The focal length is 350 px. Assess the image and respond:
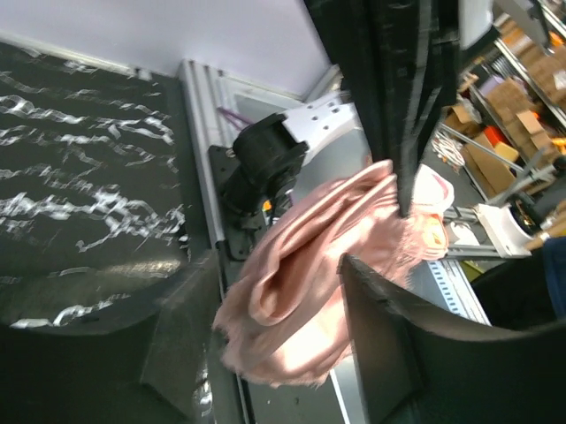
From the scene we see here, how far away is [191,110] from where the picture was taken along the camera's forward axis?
581 millimetres

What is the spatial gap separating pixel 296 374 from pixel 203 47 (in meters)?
0.620

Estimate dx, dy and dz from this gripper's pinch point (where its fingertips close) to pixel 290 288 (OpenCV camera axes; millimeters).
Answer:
(5, 16, 16)

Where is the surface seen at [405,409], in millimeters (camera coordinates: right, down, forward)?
(25, 41, 72)

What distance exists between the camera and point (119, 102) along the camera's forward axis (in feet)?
1.659

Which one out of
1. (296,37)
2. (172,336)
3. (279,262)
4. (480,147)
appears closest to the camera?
(172,336)

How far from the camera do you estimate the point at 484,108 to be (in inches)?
134.90

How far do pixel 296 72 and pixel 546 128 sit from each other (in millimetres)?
3208

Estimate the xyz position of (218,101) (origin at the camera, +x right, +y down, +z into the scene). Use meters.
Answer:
(-0.120, -0.209, 0.630)

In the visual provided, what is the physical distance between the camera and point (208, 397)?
36.1 centimetres

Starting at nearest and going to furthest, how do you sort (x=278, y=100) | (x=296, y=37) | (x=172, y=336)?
(x=172, y=336)
(x=296, y=37)
(x=278, y=100)

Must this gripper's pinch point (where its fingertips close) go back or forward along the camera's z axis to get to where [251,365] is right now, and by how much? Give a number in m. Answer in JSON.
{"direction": "forward", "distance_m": 0.028}

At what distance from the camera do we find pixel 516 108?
10.396ft

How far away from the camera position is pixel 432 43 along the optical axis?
0.580 ft

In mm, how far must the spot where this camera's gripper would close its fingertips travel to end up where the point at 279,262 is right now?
12

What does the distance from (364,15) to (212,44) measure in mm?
557

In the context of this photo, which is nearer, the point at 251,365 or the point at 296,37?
the point at 251,365

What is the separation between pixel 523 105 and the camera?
3.128m

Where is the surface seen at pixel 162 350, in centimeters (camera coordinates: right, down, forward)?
(-2.9, 3.2, 8.1)

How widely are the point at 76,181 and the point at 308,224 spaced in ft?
1.171

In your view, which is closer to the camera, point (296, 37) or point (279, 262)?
point (279, 262)

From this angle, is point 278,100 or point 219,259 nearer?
point 219,259

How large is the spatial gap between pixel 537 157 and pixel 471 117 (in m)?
0.740

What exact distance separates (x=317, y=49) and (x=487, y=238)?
25.48 inches

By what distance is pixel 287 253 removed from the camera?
0.164m

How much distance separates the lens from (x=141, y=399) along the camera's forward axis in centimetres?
7.0

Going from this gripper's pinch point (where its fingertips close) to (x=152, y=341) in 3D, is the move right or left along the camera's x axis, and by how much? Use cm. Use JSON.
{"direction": "left", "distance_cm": 2.7}
